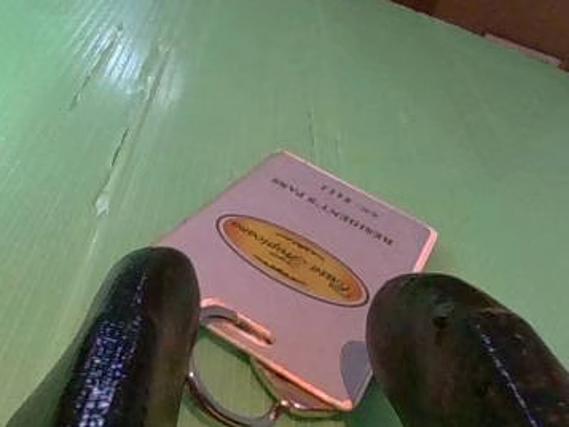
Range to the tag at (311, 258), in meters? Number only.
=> 0.160
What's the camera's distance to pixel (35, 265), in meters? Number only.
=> 0.130
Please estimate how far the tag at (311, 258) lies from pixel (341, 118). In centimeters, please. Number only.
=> 11.3
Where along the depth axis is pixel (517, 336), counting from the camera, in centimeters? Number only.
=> 7.4
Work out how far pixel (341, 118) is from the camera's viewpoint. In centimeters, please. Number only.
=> 26.1
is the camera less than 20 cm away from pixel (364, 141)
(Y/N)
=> N
